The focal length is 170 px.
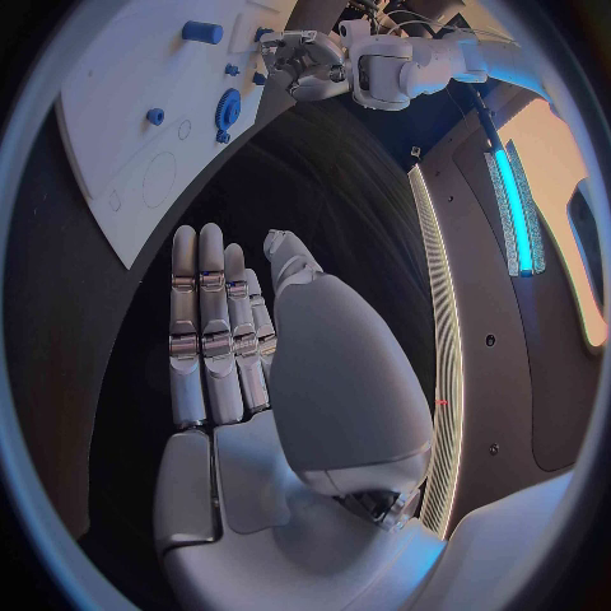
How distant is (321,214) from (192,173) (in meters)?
0.678

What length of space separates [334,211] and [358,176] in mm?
642

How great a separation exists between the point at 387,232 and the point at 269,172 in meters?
0.934

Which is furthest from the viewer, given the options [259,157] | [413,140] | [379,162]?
[413,140]

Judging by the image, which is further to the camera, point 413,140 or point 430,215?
point 413,140

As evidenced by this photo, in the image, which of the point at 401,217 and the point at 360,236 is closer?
the point at 360,236

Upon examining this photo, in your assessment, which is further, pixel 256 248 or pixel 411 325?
pixel 411 325

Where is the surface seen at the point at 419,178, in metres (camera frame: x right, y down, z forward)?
(2.047, -1.760, 2.246)

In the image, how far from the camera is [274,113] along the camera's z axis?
16.59 inches

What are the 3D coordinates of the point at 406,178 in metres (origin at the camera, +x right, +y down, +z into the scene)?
(1.914, -1.845, 2.446)

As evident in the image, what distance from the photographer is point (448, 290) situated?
1.223 metres

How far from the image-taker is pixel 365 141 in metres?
1.820

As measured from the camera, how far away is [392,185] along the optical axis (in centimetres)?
170.6

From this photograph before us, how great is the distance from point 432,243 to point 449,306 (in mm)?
727

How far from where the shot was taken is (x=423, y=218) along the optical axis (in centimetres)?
184.3

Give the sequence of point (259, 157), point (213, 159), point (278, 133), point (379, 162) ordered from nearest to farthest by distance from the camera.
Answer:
point (213, 159)
point (259, 157)
point (278, 133)
point (379, 162)

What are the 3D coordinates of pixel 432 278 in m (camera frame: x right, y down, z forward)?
(1.315, -0.221, 1.421)

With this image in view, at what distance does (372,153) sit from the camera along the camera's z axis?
5.760 ft

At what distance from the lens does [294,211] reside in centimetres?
71.1

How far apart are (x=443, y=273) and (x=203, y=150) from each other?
6.295ft

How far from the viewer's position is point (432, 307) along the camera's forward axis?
129.1 cm

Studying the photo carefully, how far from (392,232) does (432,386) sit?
100.7 centimetres

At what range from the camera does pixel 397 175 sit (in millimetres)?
2091
